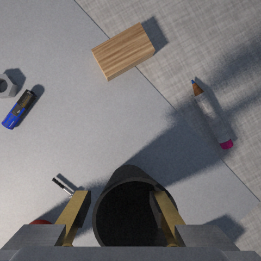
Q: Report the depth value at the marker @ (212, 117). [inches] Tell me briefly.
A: Close to 9.3 inches.
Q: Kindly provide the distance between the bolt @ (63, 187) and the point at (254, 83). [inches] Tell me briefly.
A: Straight line: 10.5 inches.
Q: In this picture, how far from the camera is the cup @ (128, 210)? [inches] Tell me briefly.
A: 8.6 inches from the camera.
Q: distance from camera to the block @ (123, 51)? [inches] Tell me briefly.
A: Roughly 8.6 inches from the viewpoint.
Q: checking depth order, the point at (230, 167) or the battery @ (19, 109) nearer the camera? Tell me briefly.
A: Pretty sure it's the battery @ (19, 109).
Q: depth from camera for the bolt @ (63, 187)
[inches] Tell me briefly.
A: About 9.2 inches from the camera.
